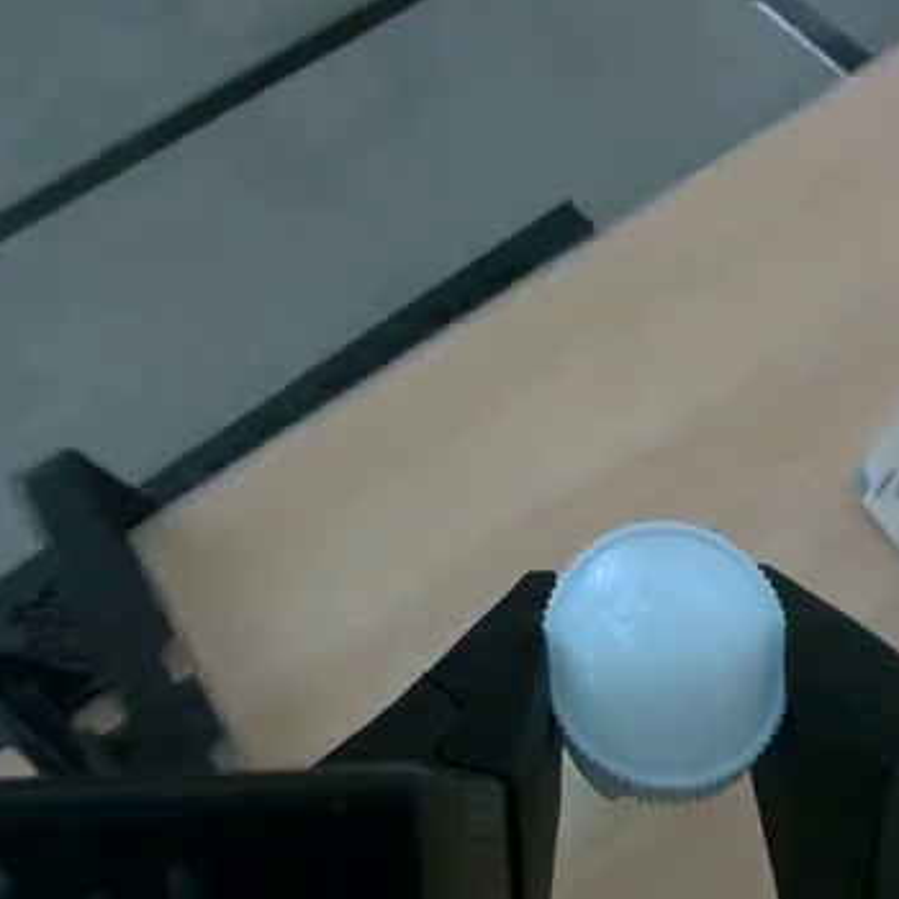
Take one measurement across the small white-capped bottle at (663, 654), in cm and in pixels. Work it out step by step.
Actual span ≈ 2.9 cm
Edge pixels: (663, 522), (663, 802)
Span in the image = 802 − 522 = 280 px
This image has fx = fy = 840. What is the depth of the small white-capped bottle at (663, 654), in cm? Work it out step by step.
Distance = focal length × actual span ÷ span in the image = 840 × 2.9 ÷ 280 = 8.7 cm
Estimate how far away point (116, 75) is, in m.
1.65
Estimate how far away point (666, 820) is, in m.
0.15
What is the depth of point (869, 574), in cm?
16.3
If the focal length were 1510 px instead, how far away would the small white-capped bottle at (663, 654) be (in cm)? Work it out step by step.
Distance = focal length × actual span ÷ span in the image = 1510 × 2.9 ÷ 280 = 15.6 cm
